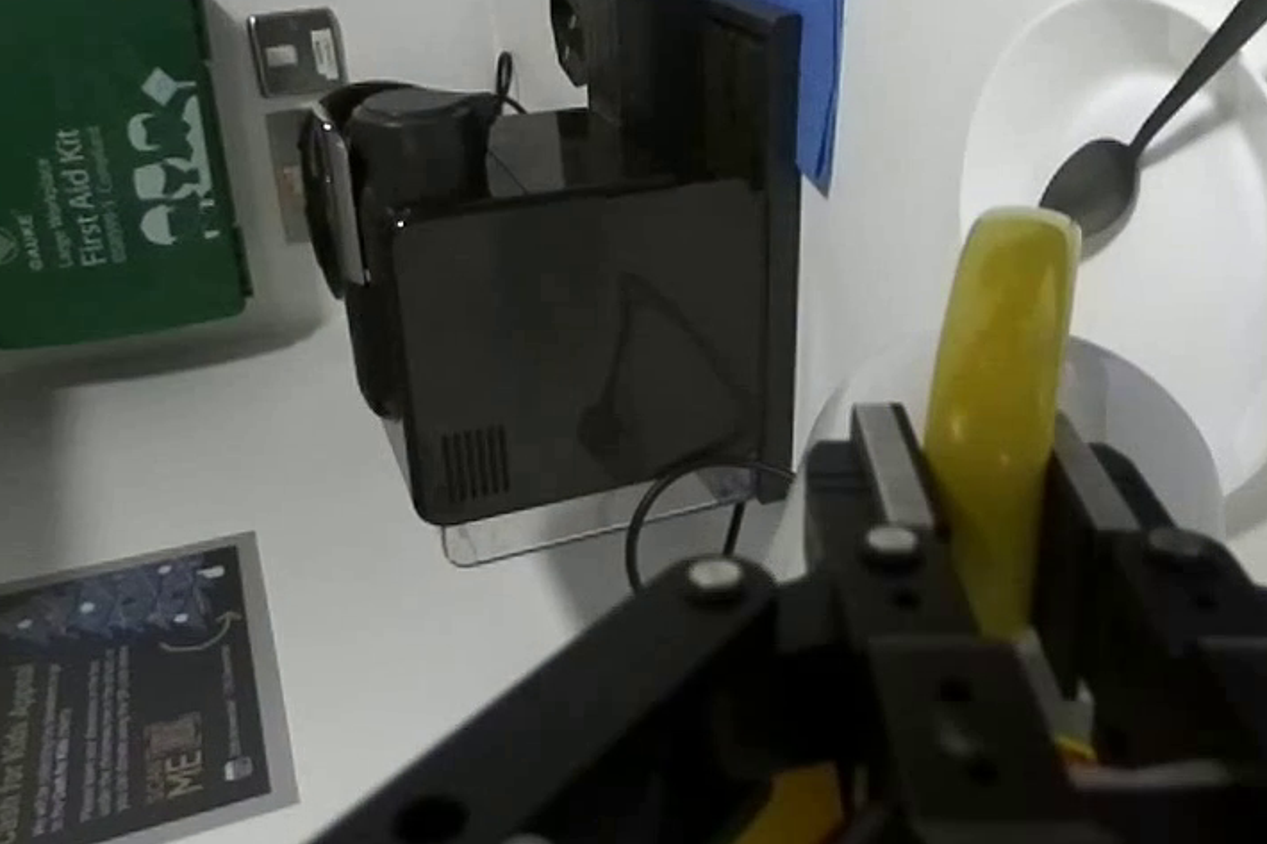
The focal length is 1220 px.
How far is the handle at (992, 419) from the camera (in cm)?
15.1
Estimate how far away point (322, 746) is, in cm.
79.5
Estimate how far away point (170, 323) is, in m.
1.204
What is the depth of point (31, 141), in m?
1.084
